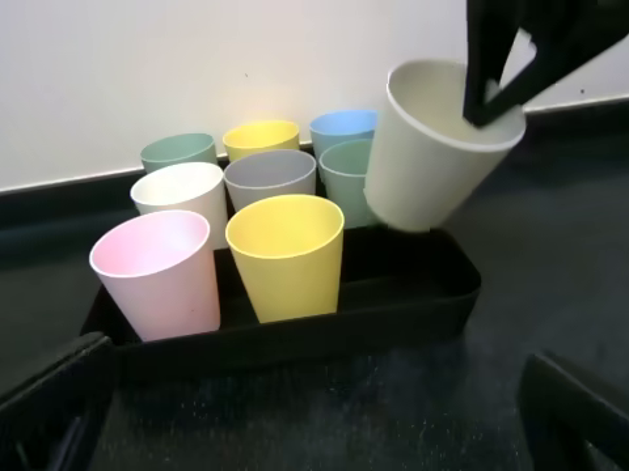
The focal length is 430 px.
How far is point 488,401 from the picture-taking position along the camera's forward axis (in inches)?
9.64

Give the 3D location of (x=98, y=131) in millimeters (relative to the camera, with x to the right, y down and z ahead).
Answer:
(-227, -110, 436)

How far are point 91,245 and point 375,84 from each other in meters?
0.343

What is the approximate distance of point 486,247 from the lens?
0.365 meters

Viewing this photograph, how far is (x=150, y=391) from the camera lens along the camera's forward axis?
0.270 metres

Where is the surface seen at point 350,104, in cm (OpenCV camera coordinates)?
(3.9, -14.3, 46.5)

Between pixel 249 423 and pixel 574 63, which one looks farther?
pixel 249 423

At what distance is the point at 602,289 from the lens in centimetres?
31.4

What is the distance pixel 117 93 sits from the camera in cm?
42.1

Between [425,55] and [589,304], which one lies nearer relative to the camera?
[589,304]

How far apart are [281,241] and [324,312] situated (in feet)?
0.192

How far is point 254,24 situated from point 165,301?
0.296 metres

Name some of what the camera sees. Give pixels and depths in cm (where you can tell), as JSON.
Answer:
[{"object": "white cup", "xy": [435, 149], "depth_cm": 20.9}, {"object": "pale wall", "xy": [81, 79], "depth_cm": 40.8}, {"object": "yellow cup", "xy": [287, 255]}, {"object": "pink cup", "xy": [152, 274], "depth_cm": 23.2}]

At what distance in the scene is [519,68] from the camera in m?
0.471

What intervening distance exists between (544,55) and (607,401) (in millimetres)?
162

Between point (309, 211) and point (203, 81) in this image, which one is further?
point (203, 81)

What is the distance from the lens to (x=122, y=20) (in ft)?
1.279

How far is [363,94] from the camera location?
46.2 cm
